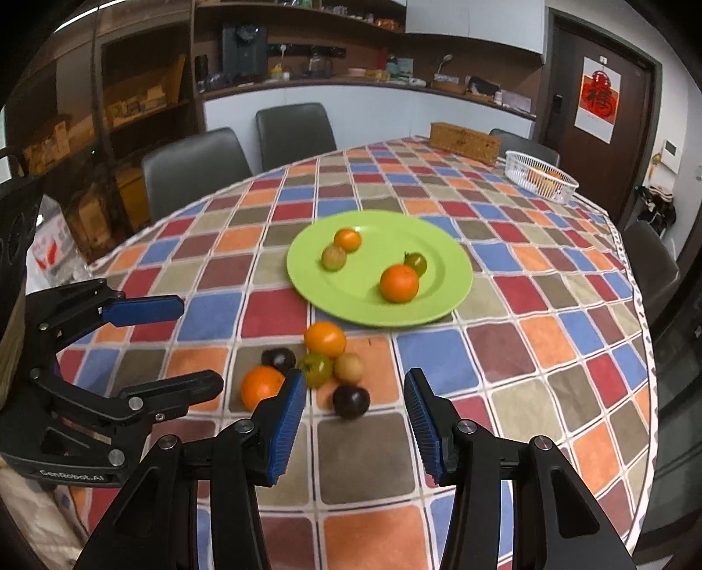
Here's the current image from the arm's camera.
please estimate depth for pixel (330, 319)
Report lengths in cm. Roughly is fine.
The camera is 27 cm from pixel (330, 319).

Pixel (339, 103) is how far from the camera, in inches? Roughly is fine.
Its depth is about 46 in.

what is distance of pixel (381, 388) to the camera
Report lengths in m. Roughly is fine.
Estimated at 0.22 m.

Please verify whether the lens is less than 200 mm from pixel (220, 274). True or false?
False.

